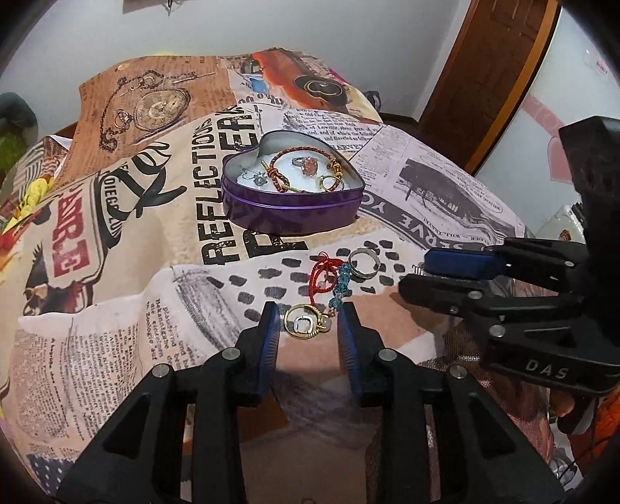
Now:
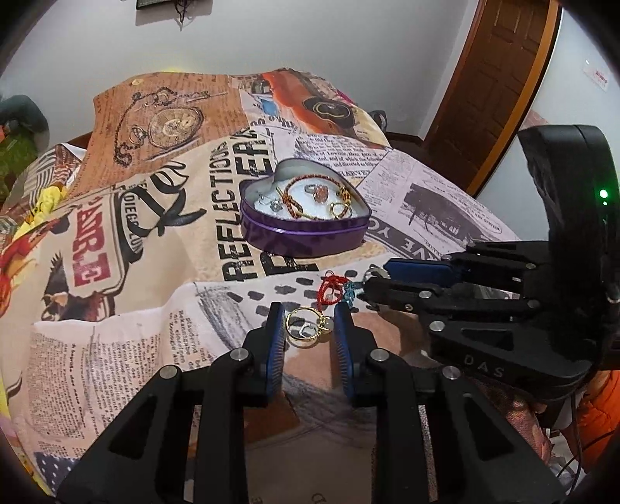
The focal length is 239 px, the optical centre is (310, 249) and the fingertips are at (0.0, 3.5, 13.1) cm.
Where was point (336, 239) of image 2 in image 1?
[327, 214]
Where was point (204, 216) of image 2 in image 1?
[184, 193]
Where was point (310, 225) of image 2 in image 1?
[298, 198]
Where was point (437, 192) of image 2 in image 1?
[434, 168]
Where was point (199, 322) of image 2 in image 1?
[177, 312]
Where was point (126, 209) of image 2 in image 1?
[106, 193]
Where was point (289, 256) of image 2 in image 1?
[275, 234]
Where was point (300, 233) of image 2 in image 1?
[286, 208]
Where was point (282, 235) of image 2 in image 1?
[268, 211]
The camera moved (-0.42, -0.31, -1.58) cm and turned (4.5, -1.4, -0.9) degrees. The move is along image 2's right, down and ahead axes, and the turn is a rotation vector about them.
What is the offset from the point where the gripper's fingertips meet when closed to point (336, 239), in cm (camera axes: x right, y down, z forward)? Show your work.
Same point in image 1: (327, 214)
Lens distortion: small
Without the rotation = (327, 214) rotated by (-4.5, 1.4, 0.9) degrees = (333, 233)
Parallax in y = 233 - 239 = -6 px, too small to triangulate
Depth by eye ≈ 17.7 cm
Right of the camera = (x - centre x) * depth / focal length = (336 - 310) * 17.7 / 239 = 1.9 cm
Down from the camera = (y - centre y) * depth / focal length = (239 - 249) * 17.7 / 239 = -0.7 cm
From the fingertips = (right, down, depth) - fingertips = (1.9, -0.7, 17.7) - (0.0, 3.5, 13.1) = (1.9, -4.2, 4.6) cm
Would closing now pinch that exact spot? no
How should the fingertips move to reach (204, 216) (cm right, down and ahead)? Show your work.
Same point in image 1: (184, 193)
Lens distortion: too large to triangulate
Depth by eye ≈ 18.2 cm
Right of the camera ≈ -8.8 cm
Down from the camera ≈ -2.8 cm
From the fingertips = (right, down, depth) - fingertips = (-8.8, -2.8, 18.2) - (0.0, 3.5, 13.1) = (-8.8, -6.3, 5.1) cm
Would closing now pinch that exact spot? no
